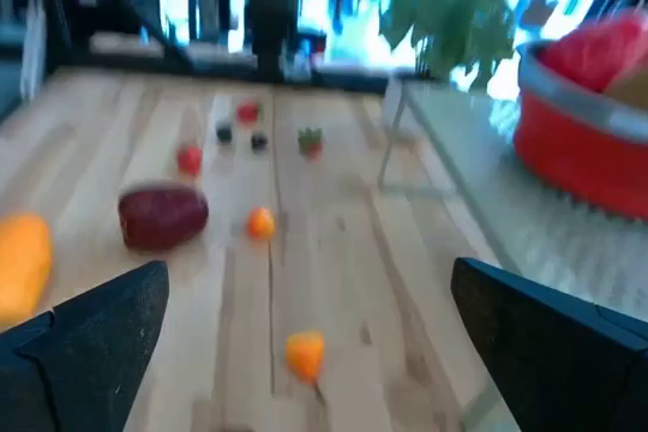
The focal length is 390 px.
**Tell me, which is closer to the gripper's fingertips: the red bowl at (591, 143) or the dark fruit at (161, 209)? Answer in JSON.**
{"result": "red bowl"}

**Which vertical direction in the image is the smooth orange oval fruit at (10, 265) from the red bowl at (591, 143)? Answer up or down. Answer in JSON.**
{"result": "down"}

**If the robot picked up the red bowl at (591, 143), which horizontal direction would it need to carry it to reach the smooth orange oval fruit at (10, 265)? Answer in JSON.**
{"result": "left"}

